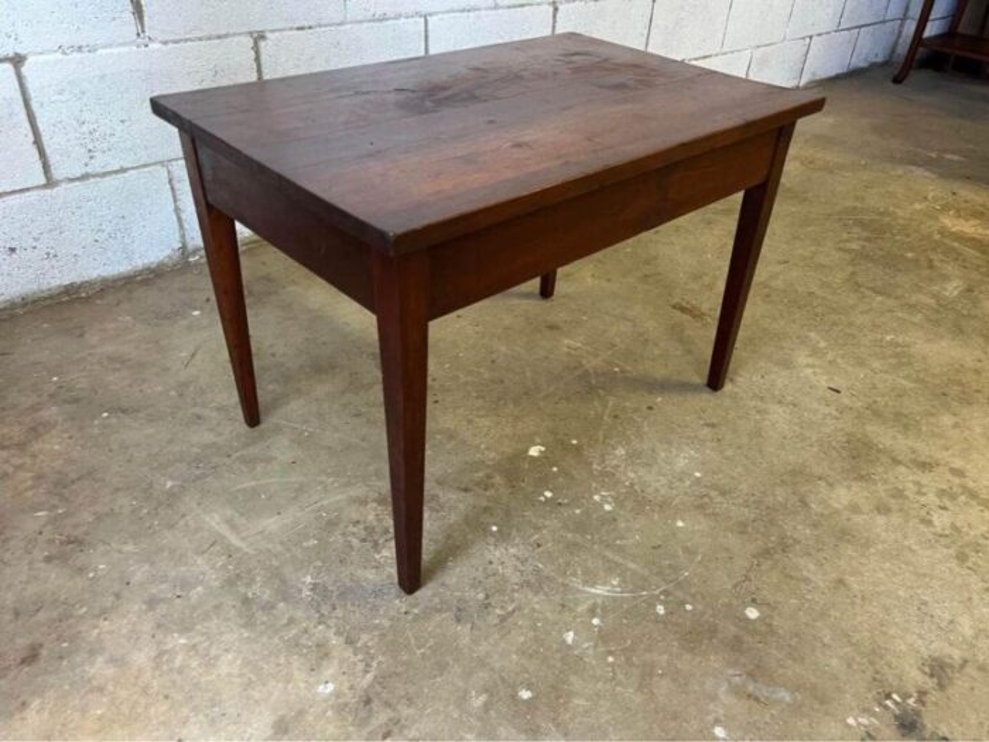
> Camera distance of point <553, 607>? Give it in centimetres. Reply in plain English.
Point <553, 607> sits about 144 centimetres away.
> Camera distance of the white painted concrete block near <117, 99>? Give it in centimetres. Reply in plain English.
The white painted concrete block near <117, 99> sits about 198 centimetres away.
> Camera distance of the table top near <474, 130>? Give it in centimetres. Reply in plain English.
The table top near <474, 130> sits about 140 centimetres away.
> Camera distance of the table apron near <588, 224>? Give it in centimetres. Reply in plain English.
The table apron near <588, 224> sits about 137 centimetres away.
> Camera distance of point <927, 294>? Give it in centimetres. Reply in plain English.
Point <927, 294> sits about 226 centimetres away.
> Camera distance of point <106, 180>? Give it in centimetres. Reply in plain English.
Point <106, 180> sits about 204 centimetres away.
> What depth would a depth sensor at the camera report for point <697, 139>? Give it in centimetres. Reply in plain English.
Point <697, 139> sits about 140 centimetres away.
